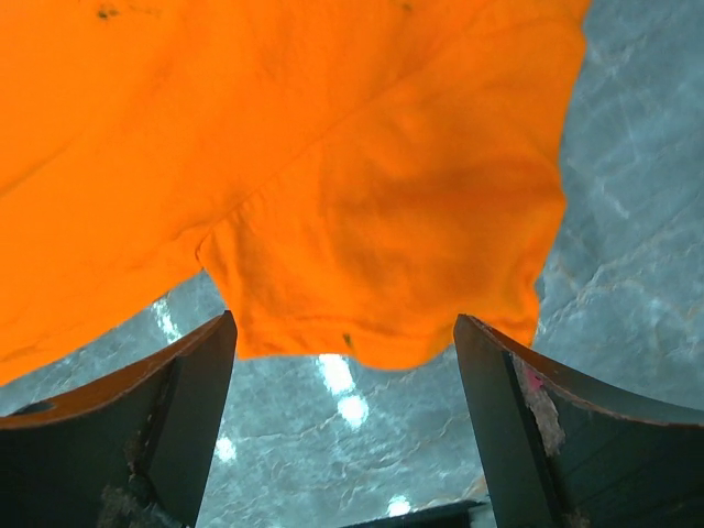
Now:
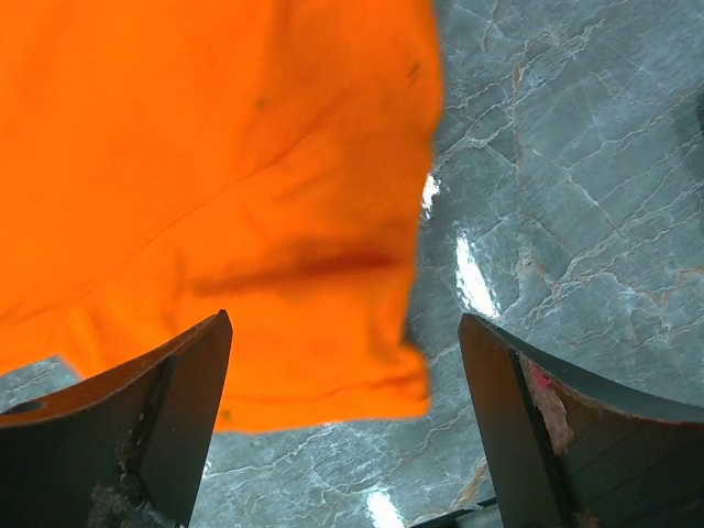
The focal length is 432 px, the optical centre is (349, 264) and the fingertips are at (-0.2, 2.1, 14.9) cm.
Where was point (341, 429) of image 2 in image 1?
[366, 407]
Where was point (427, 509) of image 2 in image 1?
[441, 494]
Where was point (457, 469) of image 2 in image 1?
[471, 458]
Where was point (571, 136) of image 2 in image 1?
[606, 150]
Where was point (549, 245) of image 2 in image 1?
[577, 252]
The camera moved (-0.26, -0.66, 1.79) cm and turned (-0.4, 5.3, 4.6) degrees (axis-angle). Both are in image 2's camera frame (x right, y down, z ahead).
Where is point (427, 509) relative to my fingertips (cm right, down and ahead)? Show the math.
Same point in image 1: (441, 494)
Lens distortion: small
With the camera's turn undone = (441, 494) rotated by (0.4, -5.3, -4.6) degrees = (417, 480)
Parallax in y = 480 − 509 = -29 px
Pixels from centre = 480 − 264 = 216 px
Depth = (focal length × move down − pixels from centre × move ahead) / parallax = (432 × (-0.66) − 216 × 1.79) / (-29) = (-285.12 − 386.64) / (-29) = -671.76 / (-29) = 23.2 cm
Right of the camera = (x − centre x) × depth / focal length = (427 − 349) × 23.2 / 432 = 4.2 cm
Down from the camera = (y − centre y) × depth / focal length = (509 − 264) × 23.2 / 432 = 13.2 cm
Offset = (right, down, depth) − fingertips = (4.2, 13.2, 23.2) − (-0.2, 2.1, 14.9) = (4.4, 11.1, 8.3) cm
Would the fingertips close on that exact spot? no
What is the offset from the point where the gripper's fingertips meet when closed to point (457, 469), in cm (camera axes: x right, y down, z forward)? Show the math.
Same point in image 1: (471, 458)
Lens distortion: small
With the camera's turn undone = (471, 458) rotated by (0.4, -5.3, -4.6) degrees = (443, 441)
Parallax in y = 441 − 469 = -28 px
Pixels from centre = 441 − 264 = 177 px
Depth = (focal length × move down − pixels from centre × move ahead) / parallax = (432 × (-0.66) − 177 × 1.79) / (-28) = (-285.12 − 316.83) / (-28) = -601.95 / (-28) = 21.5 cm
Right of the camera = (x − centre x) × depth / focal length = (457 − 349) × 21.5 / 432 = 5.4 cm
Down from the camera = (y − centre y) × depth / focal length = (469 − 264) × 21.5 / 432 = 10.2 cm
Offset = (right, down, depth) − fingertips = (5.4, 10.2, 21.5) − (-0.2, 2.1, 14.9) = (5.6, 8.1, 6.6) cm
Would the fingertips close on that exact spot? no
